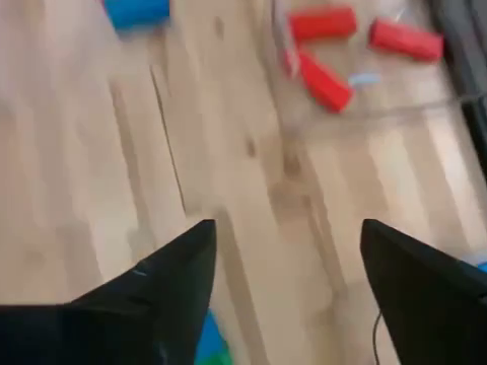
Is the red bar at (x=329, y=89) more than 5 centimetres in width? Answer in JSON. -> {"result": false}
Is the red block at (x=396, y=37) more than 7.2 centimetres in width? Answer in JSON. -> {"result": false}
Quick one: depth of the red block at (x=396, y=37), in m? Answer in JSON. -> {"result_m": 0.392}
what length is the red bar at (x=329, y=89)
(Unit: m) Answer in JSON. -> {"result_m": 0.065}
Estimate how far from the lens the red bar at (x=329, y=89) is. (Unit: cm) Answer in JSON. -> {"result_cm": 36.3}
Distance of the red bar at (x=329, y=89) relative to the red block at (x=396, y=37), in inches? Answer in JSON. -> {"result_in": 4.6}
